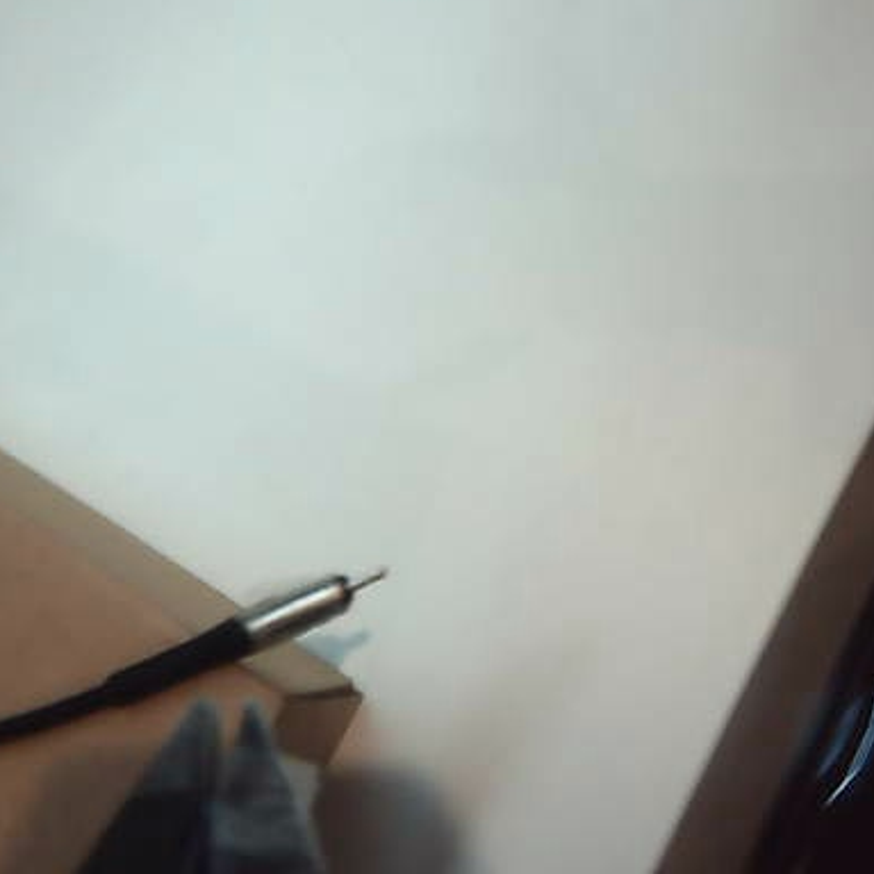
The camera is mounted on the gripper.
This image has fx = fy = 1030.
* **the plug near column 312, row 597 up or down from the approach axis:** down
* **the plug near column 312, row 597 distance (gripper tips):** 7.8 cm
